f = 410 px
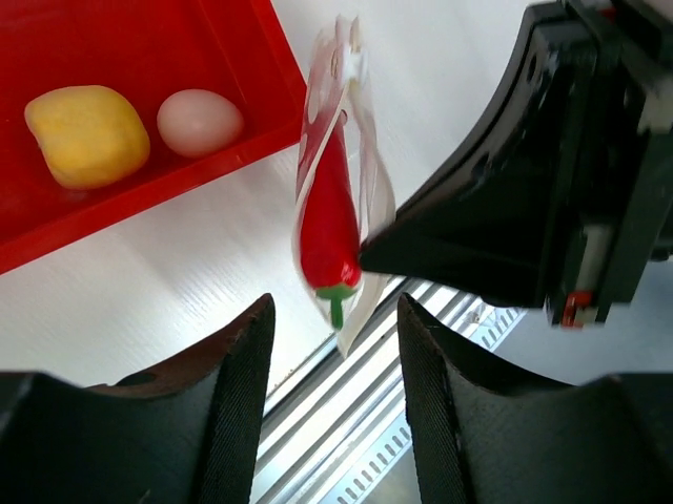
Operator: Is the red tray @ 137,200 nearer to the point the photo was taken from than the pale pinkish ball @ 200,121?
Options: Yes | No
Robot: Yes
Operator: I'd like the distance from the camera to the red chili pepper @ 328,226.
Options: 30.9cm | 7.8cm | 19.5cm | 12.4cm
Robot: 19.5cm
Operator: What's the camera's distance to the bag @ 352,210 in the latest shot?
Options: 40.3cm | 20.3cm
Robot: 20.3cm
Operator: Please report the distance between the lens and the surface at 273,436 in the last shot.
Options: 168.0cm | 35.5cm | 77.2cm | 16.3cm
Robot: 35.5cm
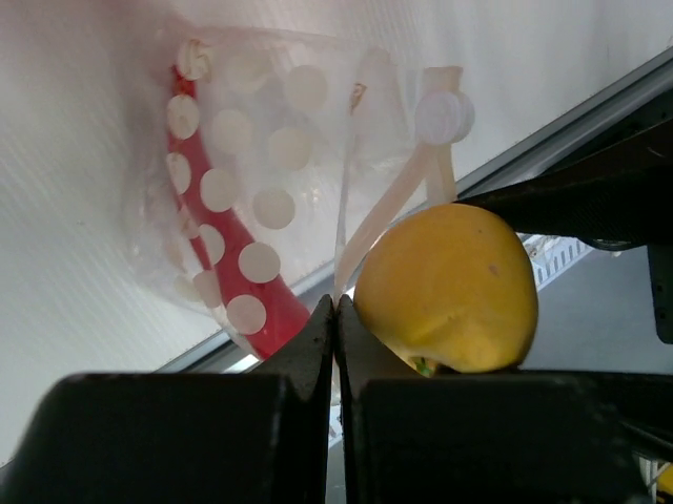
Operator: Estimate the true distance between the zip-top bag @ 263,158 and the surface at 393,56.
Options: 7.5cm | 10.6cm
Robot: 10.6cm
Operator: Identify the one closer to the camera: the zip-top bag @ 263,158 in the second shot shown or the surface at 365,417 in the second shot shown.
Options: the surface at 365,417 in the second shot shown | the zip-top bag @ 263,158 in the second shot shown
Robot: the surface at 365,417 in the second shot shown
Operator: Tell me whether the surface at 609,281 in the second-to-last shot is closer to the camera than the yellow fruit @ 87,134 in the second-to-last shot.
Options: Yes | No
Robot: Yes
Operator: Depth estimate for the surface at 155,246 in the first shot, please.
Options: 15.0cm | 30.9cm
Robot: 30.9cm
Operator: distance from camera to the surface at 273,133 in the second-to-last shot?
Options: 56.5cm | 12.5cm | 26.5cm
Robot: 26.5cm
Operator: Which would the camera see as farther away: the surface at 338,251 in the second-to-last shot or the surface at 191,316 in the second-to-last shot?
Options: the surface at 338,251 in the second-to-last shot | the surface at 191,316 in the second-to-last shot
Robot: the surface at 191,316 in the second-to-last shot
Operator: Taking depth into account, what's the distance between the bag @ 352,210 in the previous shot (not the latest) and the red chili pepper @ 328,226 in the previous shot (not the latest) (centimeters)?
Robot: 1.6cm
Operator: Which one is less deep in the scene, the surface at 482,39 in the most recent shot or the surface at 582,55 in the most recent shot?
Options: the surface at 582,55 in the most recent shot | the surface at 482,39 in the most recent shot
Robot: the surface at 482,39 in the most recent shot
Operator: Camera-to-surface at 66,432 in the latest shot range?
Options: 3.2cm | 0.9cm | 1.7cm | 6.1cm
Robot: 3.2cm
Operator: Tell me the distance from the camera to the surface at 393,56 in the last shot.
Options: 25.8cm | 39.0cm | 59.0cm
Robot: 25.8cm
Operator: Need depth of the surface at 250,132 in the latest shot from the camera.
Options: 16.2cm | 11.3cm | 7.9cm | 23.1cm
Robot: 23.1cm
